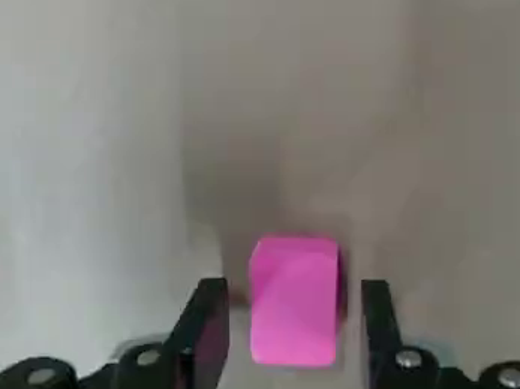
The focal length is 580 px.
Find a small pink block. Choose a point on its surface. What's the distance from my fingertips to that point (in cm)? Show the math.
Where the fingertips would meet: pixel (295, 308), depth: about 15.6 cm
Small pink block: pixel (295, 270), depth: about 15.4 cm
Ahead = object depth - fingertip depth = 15.4 - 15.6 = -0.2 cm
Right of the fingertips: about 0.0 cm
Down from the fingertips: about -1.1 cm
Straight-line distance = sqrt(ahead^2 + right^2 + down^2) = sqrt((-0.2)^2 + 0.0^2 + (-1.1)^2) = 1.1 cm
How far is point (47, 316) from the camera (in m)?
0.172
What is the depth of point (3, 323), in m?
0.174
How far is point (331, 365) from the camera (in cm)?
17.1
